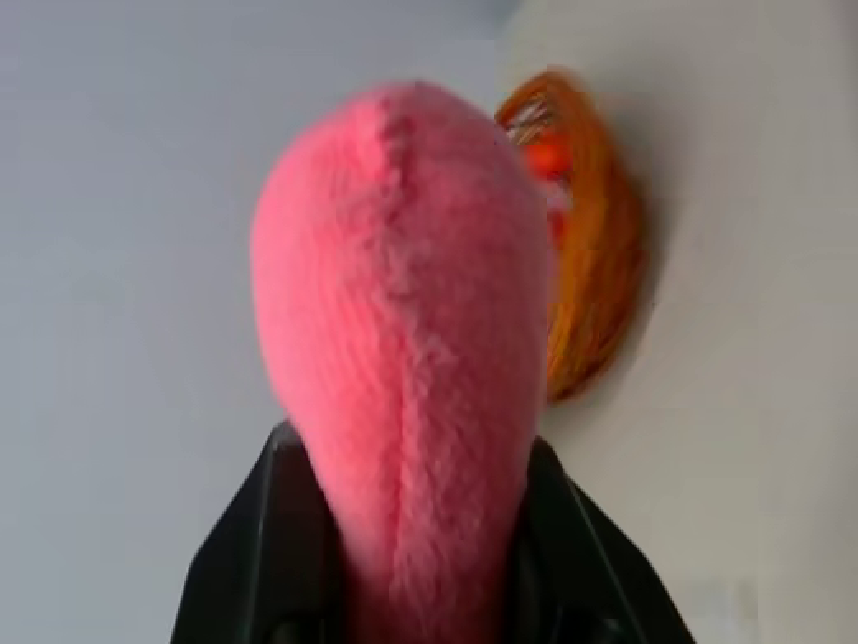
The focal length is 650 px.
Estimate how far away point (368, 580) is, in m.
0.07
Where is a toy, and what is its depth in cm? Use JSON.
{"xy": [405, 399], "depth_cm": 6.0}
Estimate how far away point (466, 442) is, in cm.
6.1
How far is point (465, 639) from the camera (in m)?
0.07
